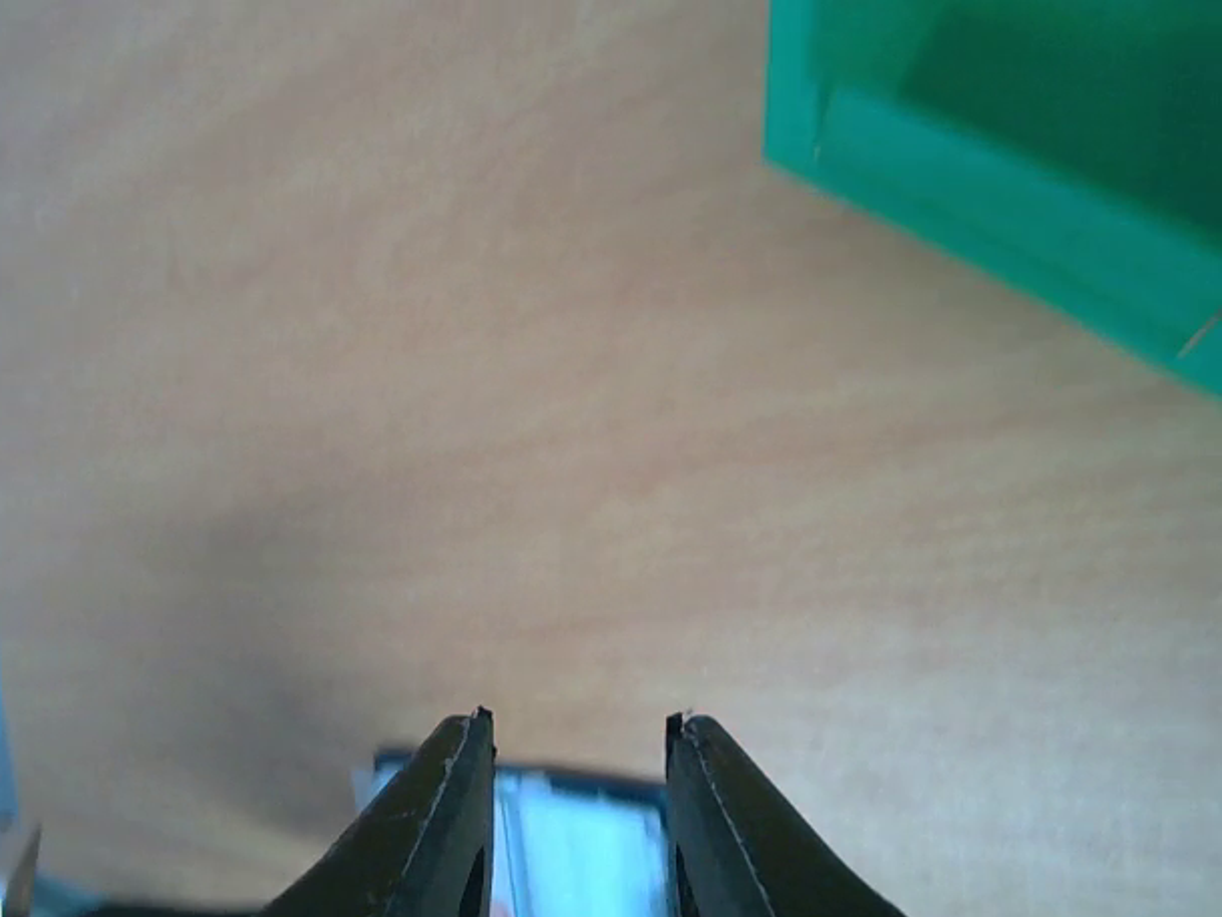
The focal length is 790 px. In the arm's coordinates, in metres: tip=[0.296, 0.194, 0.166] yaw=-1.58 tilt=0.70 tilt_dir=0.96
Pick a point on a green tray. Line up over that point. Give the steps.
Green tray: pixel (1036, 135)
Where the gripper would land: (891, 561)
Error right in the image ≈ 0.032 m
Error up in the image ≈ 0.110 m
Image right, in the arm's axes = (cos(yaw), sin(yaw)) = (cos(-1.58), sin(-1.58)) = (-0.009, -1.000)
Image up, in the arm's axes = (-sin(yaw), cos(yaw)) = (1.000, -0.009)
Move = error right · image right + error up · image up = 0.032 · (-0.009, -1.000) + 0.110 · (1.000, -0.009) = (0.110, -0.033) m
Target = tip + move = (0.296, 0.194) + (0.110, -0.033) = (0.406, 0.161) m
Distance to move = √(0.110² + (-0.033)²) = 0.115 m
Lined up already (within 0.02 m)? 0.115 ≥ 0.02, so no
